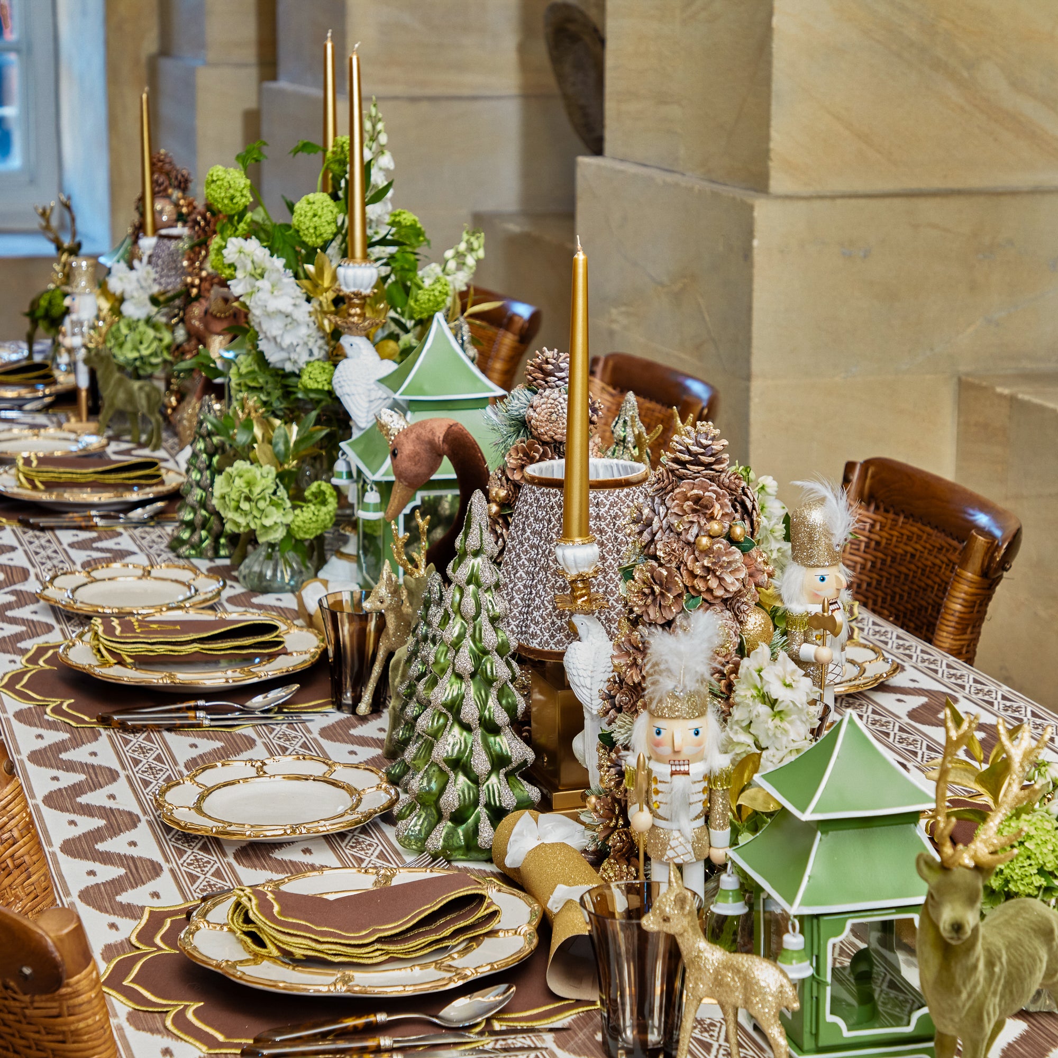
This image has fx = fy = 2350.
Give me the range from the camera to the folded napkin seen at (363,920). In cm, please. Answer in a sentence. The range from the camera to the folded napkin seen at (363,920) is 183.0 cm.
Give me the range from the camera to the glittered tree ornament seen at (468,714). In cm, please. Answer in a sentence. The range from the camera to the glittered tree ornament seen at (468,714) is 201.8 cm.
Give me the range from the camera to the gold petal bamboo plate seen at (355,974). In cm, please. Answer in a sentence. The range from the camera to the gold petal bamboo plate seen at (355,974) is 178.8 cm.
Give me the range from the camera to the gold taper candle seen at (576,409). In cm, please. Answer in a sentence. The range from the camera to the gold taper candle seen at (576,409) is 195.1 cm.
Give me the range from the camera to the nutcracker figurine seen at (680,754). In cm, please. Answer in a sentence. The range from the camera to the nutcracker figurine seen at (680,754) is 178.2 cm.
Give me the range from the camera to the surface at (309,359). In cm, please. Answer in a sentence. The range from the camera to the surface at (309,359) is 282.5 cm.
